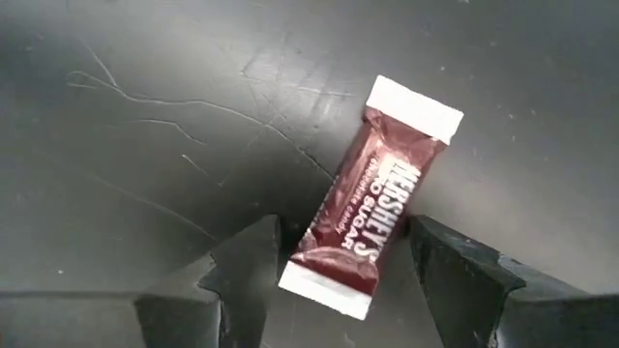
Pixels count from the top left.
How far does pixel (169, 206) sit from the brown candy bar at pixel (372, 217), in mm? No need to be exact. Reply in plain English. Between the brown candy bar at pixel (372, 217) and pixel (169, 206), the distance is 66 millimetres.
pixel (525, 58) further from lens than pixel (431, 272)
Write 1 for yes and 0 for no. 1
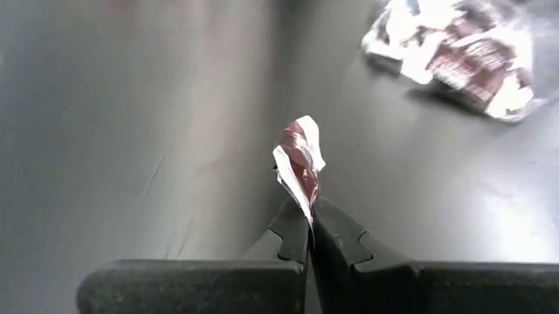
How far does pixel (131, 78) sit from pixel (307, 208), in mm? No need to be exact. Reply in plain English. Between pixel (307, 208) and pixel (131, 78), the distance is 154 millimetres.
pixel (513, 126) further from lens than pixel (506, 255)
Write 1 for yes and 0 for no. 1
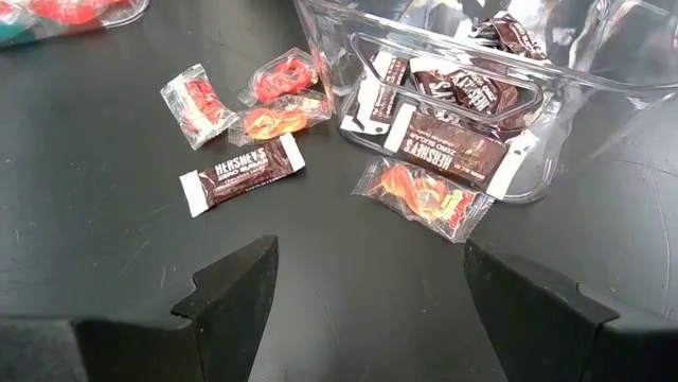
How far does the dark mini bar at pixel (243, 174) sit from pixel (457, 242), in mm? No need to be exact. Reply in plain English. Between pixel (457, 242) and the dark mini bar at pixel (243, 174), the distance is 138 millimetres.
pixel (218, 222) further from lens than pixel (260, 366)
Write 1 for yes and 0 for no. 1
